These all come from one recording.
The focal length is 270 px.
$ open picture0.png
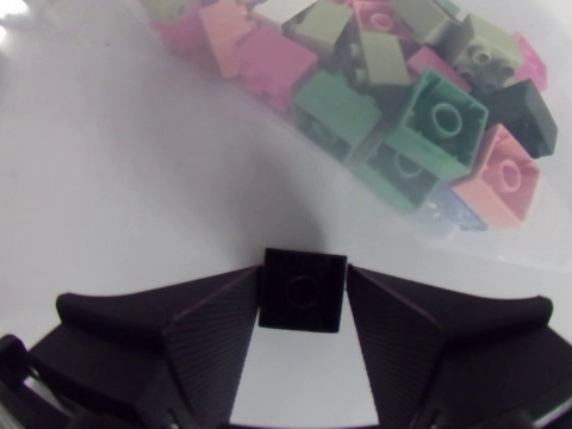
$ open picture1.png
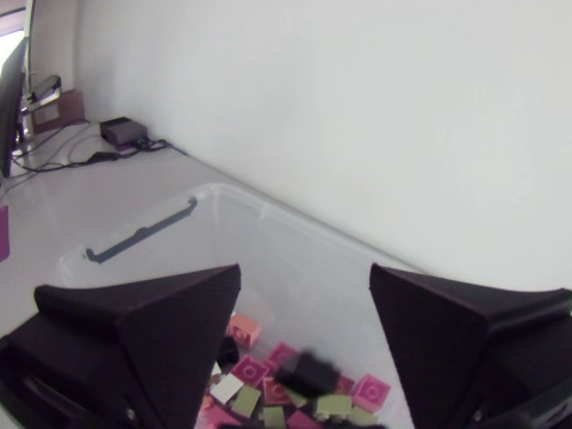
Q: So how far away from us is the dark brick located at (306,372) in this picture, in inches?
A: 9.2 inches
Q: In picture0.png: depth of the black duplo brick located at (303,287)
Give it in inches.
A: 4.0 inches
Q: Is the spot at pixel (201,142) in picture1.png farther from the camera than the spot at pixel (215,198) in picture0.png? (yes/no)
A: yes
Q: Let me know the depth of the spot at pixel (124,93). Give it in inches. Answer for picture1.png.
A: 35.8 inches
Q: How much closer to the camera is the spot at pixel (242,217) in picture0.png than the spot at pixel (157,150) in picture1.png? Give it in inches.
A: 25.3 inches
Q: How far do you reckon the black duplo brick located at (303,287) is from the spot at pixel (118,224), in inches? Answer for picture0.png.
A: 4.0 inches
